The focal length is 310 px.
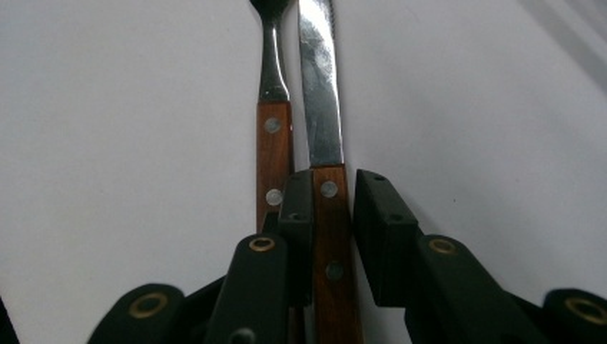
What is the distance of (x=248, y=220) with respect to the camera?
11.6cm

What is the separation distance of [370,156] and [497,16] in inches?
3.11

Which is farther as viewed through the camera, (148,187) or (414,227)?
(148,187)

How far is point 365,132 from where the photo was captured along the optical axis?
0.391 ft

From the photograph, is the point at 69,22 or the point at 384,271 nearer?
the point at 384,271

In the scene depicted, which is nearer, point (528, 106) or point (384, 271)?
point (384, 271)

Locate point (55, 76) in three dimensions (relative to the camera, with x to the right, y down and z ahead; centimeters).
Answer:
(-10.9, -4.2, 13.6)

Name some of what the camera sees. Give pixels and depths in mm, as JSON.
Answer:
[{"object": "knife", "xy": [324, 165], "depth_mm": 95}, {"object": "fork", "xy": [274, 144], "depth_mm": 108}]

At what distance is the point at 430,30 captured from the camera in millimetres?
126

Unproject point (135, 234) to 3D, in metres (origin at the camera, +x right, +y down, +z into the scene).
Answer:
(-0.064, 0.024, 0.118)

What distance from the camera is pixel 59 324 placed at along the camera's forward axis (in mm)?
113

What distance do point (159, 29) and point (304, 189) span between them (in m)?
0.106

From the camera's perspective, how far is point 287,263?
0.063m

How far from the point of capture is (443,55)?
123 mm

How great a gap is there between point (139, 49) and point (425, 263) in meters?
0.140

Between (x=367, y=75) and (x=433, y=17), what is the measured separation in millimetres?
37

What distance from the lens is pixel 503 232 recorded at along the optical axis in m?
0.108

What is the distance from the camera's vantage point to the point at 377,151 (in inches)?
4.61
